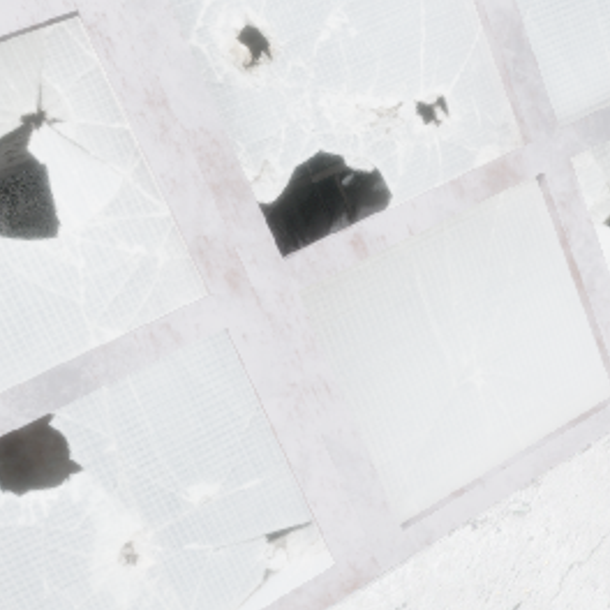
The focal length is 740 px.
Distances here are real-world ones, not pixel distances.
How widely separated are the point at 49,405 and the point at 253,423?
40.2ft

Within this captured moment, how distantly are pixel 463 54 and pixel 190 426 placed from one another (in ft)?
58.4

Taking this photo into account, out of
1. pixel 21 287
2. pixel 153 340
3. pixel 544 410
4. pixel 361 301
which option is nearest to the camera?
pixel 153 340

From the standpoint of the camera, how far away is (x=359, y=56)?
72.3 feet

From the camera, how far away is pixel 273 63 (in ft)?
64.0

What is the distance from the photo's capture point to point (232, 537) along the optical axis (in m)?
9.50

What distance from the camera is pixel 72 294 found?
65.3 ft

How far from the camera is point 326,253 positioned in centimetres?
280

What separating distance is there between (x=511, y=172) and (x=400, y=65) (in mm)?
20630

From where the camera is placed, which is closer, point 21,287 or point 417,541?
point 417,541

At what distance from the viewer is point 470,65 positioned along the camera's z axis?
31.9ft

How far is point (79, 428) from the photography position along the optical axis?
882 cm

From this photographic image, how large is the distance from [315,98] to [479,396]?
43.1 feet

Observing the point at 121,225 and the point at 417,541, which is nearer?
the point at 417,541

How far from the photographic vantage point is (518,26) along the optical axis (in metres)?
3.01

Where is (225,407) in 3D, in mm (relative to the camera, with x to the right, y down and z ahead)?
(-1772, 2325, 16631)

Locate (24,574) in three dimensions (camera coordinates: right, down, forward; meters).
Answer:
(-3.13, 3.02, 8.28)

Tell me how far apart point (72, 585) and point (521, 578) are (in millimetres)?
5826

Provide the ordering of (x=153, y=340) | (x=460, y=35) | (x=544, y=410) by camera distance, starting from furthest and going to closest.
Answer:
1. (x=460, y=35)
2. (x=544, y=410)
3. (x=153, y=340)

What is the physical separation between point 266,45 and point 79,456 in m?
11.1

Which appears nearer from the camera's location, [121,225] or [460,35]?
[121,225]

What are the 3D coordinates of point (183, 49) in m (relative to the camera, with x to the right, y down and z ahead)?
(-0.42, -0.89, 2.61)

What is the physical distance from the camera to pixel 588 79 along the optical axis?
964 inches
